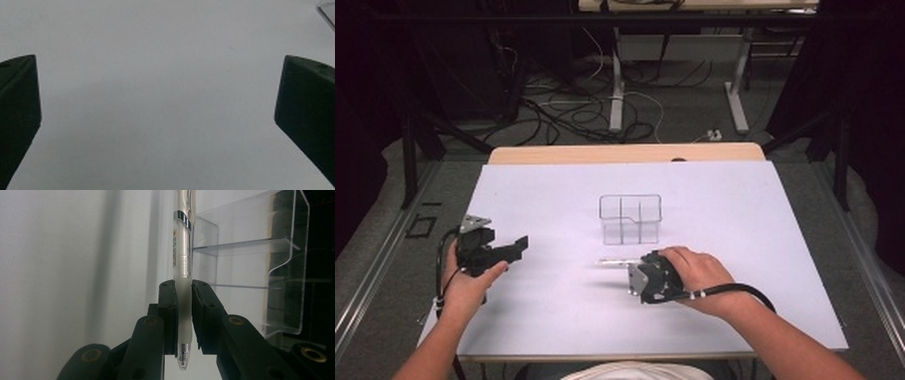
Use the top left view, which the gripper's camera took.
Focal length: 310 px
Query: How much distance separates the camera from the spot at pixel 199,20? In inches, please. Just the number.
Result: 9.0
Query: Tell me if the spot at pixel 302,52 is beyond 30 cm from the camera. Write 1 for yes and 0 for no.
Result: 0
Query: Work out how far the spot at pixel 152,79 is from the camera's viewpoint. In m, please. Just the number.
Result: 0.195
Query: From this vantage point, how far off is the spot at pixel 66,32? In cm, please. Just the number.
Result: 19.8
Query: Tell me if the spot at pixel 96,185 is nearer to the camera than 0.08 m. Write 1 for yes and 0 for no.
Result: 0
